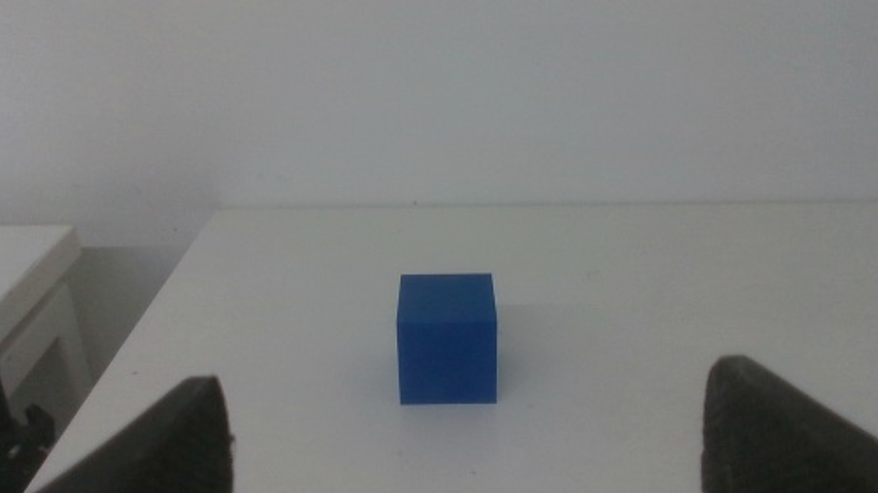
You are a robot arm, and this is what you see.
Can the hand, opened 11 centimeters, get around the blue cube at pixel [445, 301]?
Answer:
yep
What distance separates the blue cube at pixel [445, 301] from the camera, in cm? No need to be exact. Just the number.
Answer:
42
